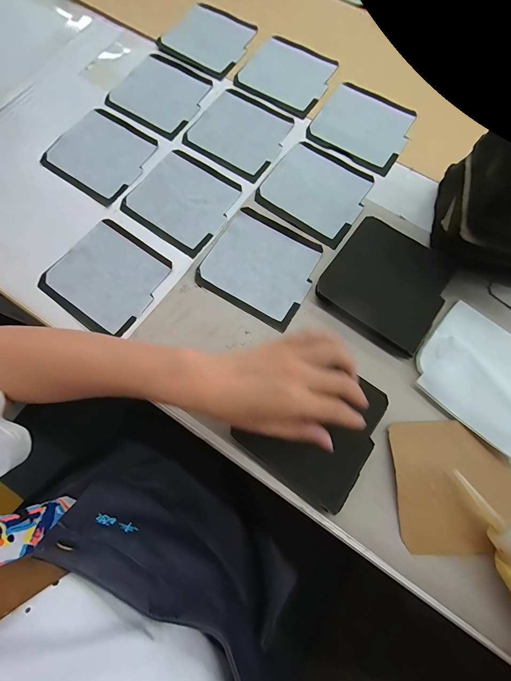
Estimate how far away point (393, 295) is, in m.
0.362
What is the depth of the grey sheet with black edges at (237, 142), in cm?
44.5
